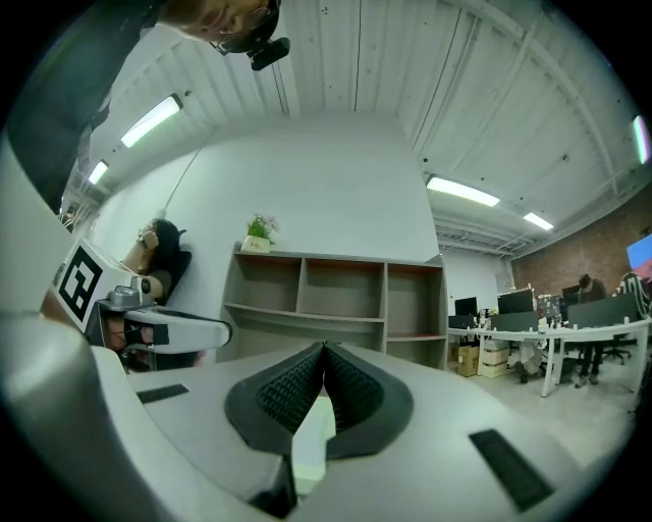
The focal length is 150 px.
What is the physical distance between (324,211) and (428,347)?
83.0 centimetres

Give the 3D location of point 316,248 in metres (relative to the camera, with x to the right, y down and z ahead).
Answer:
(-0.052, -0.073, 0.730)

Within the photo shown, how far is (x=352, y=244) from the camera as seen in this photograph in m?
0.73

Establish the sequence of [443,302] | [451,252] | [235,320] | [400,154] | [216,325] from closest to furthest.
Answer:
[216,325] < [443,302] < [235,320] < [400,154] < [451,252]

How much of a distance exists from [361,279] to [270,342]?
48.7 centimetres

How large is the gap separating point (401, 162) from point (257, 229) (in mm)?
1076

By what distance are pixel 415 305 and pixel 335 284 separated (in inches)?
14.88

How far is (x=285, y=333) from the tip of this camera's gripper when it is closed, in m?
0.59

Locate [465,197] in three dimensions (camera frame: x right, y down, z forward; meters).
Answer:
(1.927, -0.926, 1.621)

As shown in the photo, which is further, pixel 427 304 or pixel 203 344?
pixel 427 304

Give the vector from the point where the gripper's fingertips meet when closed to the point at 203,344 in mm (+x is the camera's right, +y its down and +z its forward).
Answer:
(-112, 24, 7)

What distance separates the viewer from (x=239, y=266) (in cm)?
63.5

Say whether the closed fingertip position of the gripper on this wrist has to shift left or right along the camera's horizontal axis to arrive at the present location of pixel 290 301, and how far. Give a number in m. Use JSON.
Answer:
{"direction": "left", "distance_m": 0.153}

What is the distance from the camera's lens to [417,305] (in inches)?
24.87

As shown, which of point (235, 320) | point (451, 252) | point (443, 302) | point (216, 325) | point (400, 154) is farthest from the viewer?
point (451, 252)

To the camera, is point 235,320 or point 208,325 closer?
point 208,325

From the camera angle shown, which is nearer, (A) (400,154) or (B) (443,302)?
(B) (443,302)

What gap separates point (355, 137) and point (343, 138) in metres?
0.10

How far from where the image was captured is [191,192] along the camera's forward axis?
900 millimetres

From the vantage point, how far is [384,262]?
0.56 meters

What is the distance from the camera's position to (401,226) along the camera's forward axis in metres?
0.76

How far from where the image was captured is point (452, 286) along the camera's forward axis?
343.7 centimetres

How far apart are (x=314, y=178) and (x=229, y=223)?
0.57m

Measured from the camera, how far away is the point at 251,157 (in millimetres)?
969

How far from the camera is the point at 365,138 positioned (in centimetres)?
102.5

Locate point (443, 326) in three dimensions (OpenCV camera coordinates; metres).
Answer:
(0.459, 0.250, 0.496)

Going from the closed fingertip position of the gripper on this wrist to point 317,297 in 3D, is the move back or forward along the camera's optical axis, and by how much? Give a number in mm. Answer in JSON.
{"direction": "forward", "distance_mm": 555}
